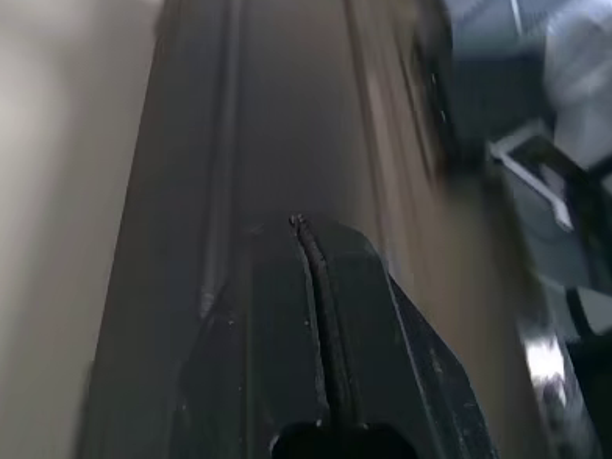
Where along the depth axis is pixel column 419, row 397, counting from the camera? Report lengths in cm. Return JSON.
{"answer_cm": 6.3}
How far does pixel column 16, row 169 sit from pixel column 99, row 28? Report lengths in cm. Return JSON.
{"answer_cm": 6.3}
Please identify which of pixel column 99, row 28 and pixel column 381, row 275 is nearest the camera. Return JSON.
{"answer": "pixel column 381, row 275"}
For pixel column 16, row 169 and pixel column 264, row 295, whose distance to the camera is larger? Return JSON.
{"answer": "pixel column 16, row 169"}
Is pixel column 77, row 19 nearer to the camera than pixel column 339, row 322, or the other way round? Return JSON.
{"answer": "pixel column 339, row 322"}
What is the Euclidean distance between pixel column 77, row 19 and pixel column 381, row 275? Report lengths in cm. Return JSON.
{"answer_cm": 15.3}
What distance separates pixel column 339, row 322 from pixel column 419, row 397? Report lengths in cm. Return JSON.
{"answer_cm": 1.1}
